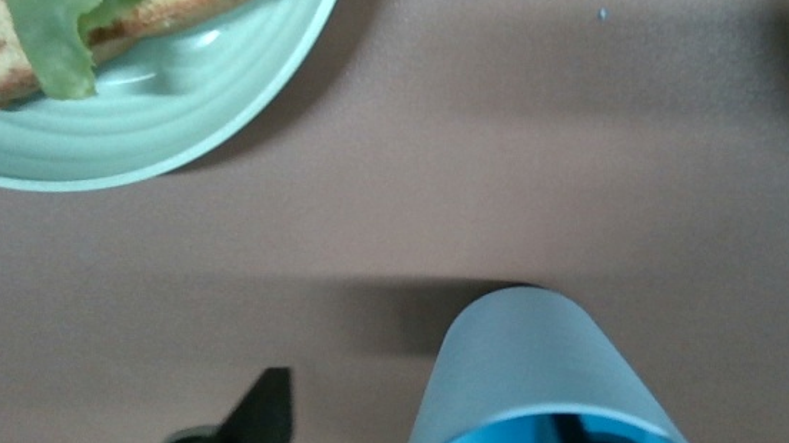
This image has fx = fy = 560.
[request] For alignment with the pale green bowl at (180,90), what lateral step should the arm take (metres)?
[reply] left by 0.074 metres
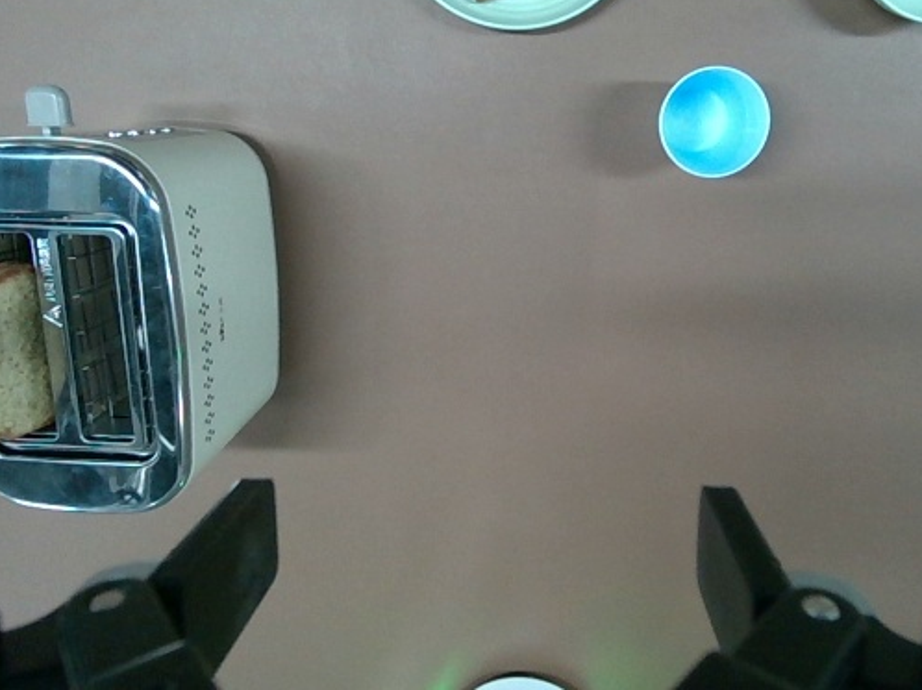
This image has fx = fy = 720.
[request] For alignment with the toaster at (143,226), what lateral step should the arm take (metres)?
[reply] left by 0.229 metres
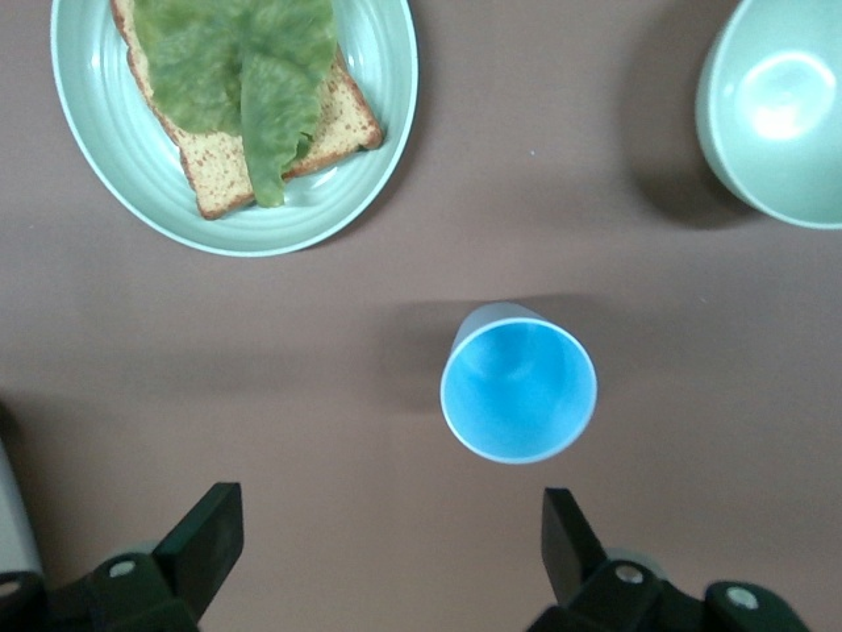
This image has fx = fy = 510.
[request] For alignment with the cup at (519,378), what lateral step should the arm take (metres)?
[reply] right by 0.072 metres
